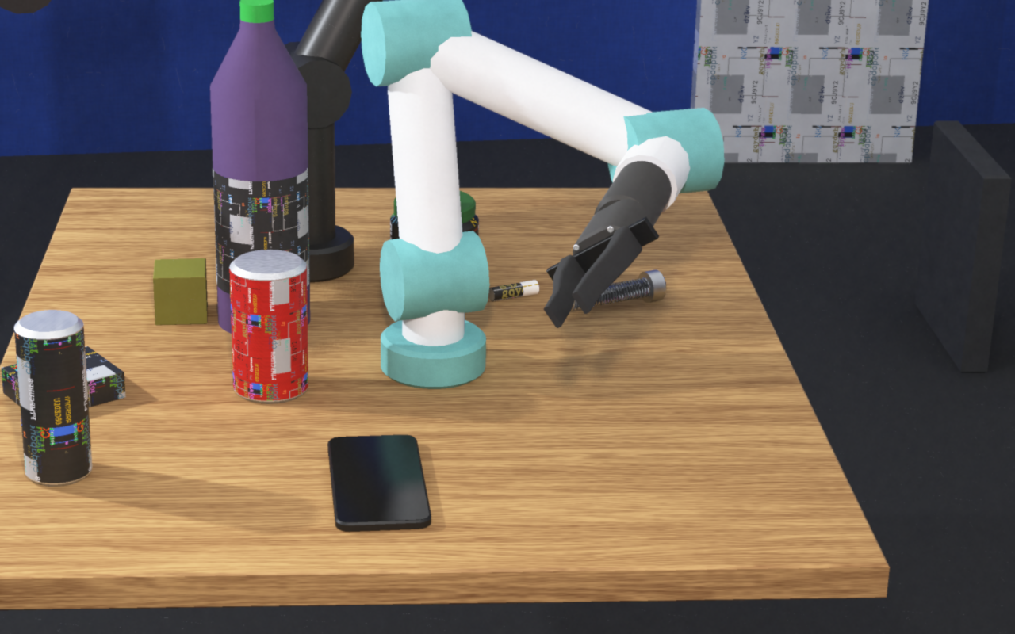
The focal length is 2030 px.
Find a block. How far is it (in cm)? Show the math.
Position in the image: (180, 292)
Edge pixels: (179, 259), (181, 324)
Size in pixels = √((181 − 179)² + (324 − 259)²) = 65 px
Physical size ≈ 6.3 cm
Distance = focal length × physical size ÷ size in pixels = 2030 × 6.3 ÷ 65 = 196.8 cm
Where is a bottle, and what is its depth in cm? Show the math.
Position in the image: (258, 150)
Edge pixels: (212, 167), (307, 164)
Size in pixels = √((307 − 212)² + (167 − 164)²) = 95 px
Physical size ≈ 8.7 cm
Distance = focal length × physical size ÷ size in pixels = 2030 × 8.7 ÷ 95 = 185.9 cm
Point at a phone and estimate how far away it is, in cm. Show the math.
Position in the image: (377, 483)
Edge pixels: (332, 485), (424, 480)
Size in pixels = √((424 − 332)² + (485 − 480)²) = 92 px
Physical size ≈ 7.4 cm
Distance = focal length × physical size ÷ size in pixels = 2030 × 7.4 ÷ 92 = 163.3 cm
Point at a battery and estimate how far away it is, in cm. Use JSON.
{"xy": [513, 290], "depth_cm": 200.0}
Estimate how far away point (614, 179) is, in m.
1.714
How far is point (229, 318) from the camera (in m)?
1.906
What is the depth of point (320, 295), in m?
2.003
